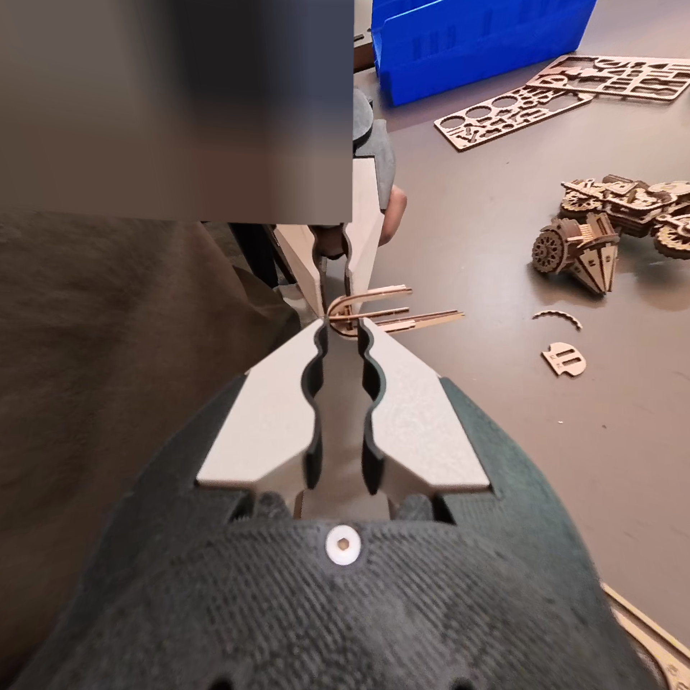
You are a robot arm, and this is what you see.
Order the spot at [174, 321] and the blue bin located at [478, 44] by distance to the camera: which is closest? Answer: spot at [174, 321]
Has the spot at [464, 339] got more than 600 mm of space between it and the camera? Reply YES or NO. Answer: NO
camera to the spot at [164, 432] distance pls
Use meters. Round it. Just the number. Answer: 0.19
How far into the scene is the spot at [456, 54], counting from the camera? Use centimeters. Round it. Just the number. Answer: 42
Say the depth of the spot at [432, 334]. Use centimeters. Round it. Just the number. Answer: 25
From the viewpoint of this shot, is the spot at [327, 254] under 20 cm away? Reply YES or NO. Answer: NO
